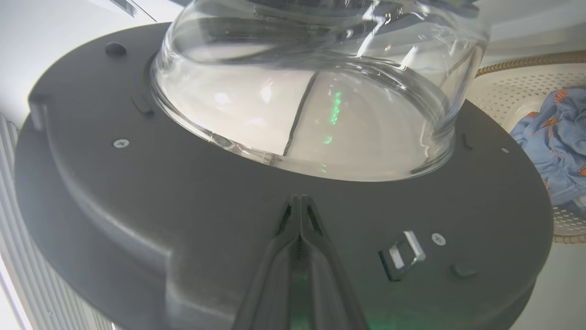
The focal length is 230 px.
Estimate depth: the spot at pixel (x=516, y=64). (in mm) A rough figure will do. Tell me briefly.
Looks like 347 mm.
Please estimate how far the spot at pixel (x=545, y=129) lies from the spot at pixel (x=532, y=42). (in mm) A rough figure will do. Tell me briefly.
About 168 mm apart.
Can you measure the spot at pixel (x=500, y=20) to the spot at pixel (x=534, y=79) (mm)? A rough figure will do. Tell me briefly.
About 188 mm.
